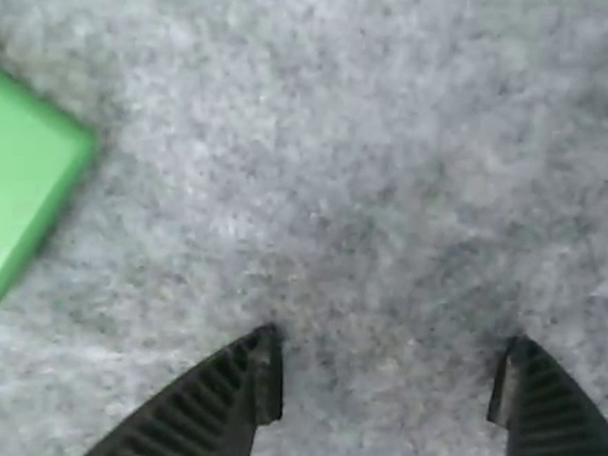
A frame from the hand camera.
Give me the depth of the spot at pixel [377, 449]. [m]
0.123
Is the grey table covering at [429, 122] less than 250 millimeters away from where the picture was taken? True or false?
true
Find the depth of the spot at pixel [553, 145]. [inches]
4.3
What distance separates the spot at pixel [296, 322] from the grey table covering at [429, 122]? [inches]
1.7
